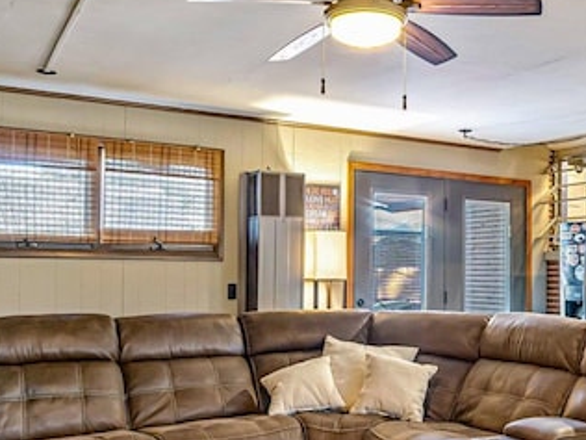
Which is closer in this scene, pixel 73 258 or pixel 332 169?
pixel 73 258

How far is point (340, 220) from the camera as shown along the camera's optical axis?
5781mm

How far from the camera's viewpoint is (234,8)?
317cm

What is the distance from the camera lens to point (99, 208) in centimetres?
495

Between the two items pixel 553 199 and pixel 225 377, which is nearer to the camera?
pixel 225 377

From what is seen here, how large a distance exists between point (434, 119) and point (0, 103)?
2.91 meters

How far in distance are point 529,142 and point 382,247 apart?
1697mm

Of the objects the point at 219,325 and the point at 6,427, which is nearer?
the point at 6,427

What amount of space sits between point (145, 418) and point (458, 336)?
6.16 feet

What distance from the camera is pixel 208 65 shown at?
4.08 metres

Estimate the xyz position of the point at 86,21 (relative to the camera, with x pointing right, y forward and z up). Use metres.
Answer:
(-0.90, 3.42, 0.88)

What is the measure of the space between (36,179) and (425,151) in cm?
311

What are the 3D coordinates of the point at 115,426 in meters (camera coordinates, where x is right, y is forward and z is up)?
(-0.94, 3.96, -1.12)

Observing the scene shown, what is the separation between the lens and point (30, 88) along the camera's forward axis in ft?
15.6

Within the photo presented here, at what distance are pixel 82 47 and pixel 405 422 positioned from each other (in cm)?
259

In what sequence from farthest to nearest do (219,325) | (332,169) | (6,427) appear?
(332,169)
(219,325)
(6,427)

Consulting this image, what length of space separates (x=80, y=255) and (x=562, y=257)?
357 cm

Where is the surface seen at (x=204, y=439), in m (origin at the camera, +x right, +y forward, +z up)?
(-0.44, 3.69, -1.12)

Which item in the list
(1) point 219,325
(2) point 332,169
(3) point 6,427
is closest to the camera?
(3) point 6,427

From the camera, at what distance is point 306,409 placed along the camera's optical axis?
415 cm

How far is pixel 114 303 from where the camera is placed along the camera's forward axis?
500 centimetres

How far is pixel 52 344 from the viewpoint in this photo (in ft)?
13.6

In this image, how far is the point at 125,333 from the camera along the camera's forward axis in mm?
4354
